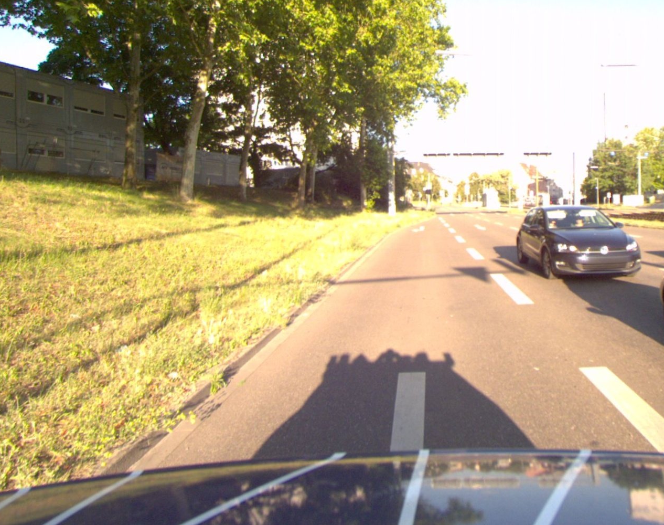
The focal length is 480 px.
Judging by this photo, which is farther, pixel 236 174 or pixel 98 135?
pixel 236 174

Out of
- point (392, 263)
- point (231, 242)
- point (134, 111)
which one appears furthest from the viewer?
point (134, 111)

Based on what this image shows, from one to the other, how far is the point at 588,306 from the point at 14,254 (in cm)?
947

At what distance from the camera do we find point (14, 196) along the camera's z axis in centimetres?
1348

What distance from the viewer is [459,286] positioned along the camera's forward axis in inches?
370

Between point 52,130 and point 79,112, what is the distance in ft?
6.73

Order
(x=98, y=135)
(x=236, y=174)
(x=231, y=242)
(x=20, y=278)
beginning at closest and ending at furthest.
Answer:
(x=20, y=278), (x=231, y=242), (x=98, y=135), (x=236, y=174)

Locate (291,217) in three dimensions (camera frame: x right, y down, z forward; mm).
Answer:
(-1887, -2525, 27038)

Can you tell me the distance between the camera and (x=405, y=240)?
21387 mm

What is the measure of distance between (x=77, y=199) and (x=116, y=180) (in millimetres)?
16549

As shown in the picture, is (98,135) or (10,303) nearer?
(10,303)

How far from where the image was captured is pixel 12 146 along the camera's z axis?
28.1 meters

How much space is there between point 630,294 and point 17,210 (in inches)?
525

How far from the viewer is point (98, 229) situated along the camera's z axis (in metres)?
13.1

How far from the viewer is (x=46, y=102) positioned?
2927 cm

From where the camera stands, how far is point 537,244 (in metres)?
9.25

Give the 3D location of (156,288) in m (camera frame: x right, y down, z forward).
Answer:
(-2.84, 0.39, 9.02)

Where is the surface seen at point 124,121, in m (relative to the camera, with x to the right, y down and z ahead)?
(-12.83, -9.23, 33.17)

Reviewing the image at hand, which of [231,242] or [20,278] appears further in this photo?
[231,242]

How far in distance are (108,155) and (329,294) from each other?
90.2 feet

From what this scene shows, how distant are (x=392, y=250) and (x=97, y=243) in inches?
360

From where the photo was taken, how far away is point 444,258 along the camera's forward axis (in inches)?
552

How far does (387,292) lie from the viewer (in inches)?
369
